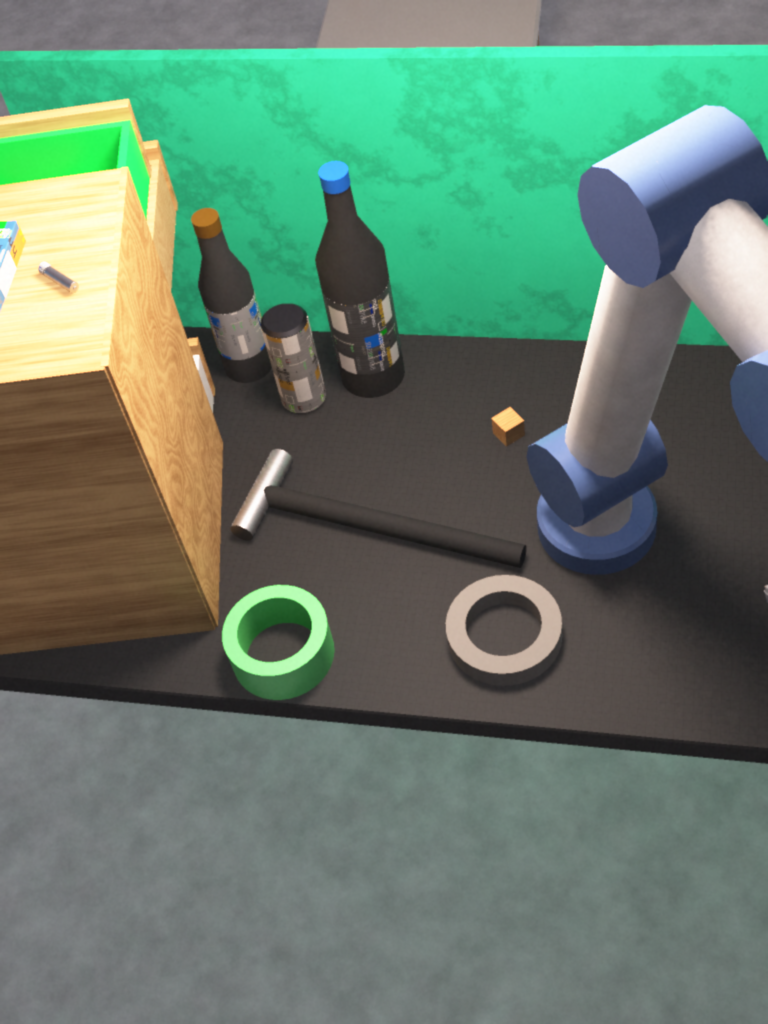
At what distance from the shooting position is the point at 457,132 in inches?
65.14

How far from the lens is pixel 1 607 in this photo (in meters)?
1.355

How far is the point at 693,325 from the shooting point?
72.70 inches

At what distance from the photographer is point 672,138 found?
3.088ft

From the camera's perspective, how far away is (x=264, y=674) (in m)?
1.311

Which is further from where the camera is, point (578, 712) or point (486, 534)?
point (486, 534)

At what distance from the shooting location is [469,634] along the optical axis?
4.480 feet

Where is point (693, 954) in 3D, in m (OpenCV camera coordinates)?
(0.455, 0.650, 1.984)

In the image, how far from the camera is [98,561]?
1.301 metres

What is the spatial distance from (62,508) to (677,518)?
630 millimetres

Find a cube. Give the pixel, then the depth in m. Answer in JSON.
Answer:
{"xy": [508, 426], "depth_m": 1.490}

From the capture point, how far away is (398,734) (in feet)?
7.423

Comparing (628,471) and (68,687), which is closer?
(628,471)

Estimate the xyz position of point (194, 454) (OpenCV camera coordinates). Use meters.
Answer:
(-0.196, -0.059, 1.395)

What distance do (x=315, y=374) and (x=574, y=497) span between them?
15.08 inches

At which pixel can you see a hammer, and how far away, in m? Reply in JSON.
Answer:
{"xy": [361, 518], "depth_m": 1.442}

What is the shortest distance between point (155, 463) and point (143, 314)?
0.460 ft

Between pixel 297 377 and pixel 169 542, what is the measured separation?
317 millimetres

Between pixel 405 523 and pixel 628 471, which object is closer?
pixel 628 471
